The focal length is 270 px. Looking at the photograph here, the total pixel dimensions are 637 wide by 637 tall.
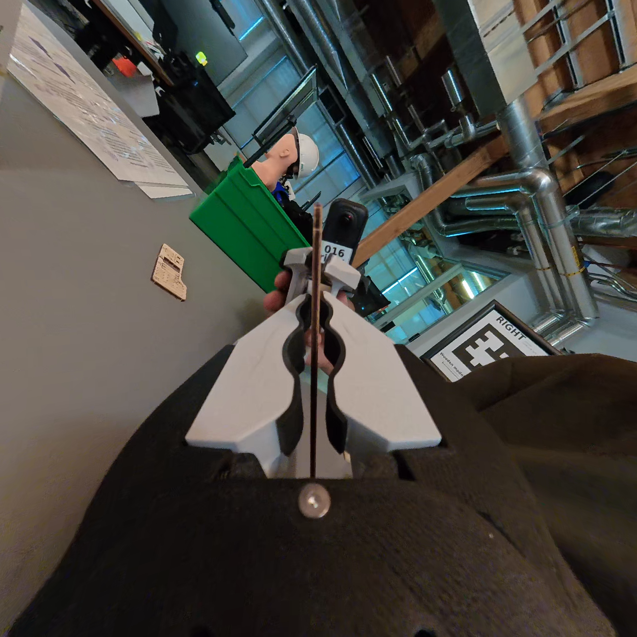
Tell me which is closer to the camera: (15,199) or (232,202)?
(15,199)

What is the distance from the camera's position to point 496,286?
9.920 ft

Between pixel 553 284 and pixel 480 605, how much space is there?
11.321ft

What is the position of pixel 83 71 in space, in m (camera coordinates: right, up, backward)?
(-0.323, 0.341, -0.368)

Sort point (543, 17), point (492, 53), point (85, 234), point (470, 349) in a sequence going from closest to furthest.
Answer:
point (85, 234), point (470, 349), point (492, 53), point (543, 17)

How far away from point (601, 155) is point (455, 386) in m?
3.52

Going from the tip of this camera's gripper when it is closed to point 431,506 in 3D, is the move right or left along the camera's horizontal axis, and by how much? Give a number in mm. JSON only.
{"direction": "right", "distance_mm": 21}

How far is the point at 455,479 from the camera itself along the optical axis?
2.25 inches

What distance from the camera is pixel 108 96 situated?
39.8 centimetres

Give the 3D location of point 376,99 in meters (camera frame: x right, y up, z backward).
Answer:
(0.864, 3.257, -3.966)

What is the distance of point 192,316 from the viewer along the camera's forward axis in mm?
215

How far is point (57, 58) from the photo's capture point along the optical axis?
0.32 metres

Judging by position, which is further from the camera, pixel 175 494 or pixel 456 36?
pixel 456 36

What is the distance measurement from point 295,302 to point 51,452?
0.10m

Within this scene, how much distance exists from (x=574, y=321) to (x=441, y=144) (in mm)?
2636

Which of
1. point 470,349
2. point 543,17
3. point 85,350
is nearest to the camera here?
point 85,350

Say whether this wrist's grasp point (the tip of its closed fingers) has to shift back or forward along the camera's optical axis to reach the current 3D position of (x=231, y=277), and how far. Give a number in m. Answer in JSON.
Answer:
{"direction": "forward", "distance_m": 0.198}

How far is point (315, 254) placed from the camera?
10.9 cm

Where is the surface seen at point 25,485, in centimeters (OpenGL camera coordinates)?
(-8.8, -5.0, -8.0)

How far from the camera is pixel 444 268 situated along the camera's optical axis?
195.44 inches

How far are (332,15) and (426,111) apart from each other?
1742mm

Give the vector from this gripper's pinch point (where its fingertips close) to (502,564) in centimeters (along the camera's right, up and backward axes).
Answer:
(2.9, -5.4, 11.0)

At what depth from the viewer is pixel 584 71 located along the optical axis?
2.21 meters

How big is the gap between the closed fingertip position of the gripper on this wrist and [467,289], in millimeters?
4787

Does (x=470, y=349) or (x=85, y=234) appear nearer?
(x=85, y=234)

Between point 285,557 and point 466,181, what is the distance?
3.36 meters

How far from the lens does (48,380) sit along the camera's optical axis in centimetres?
10.3
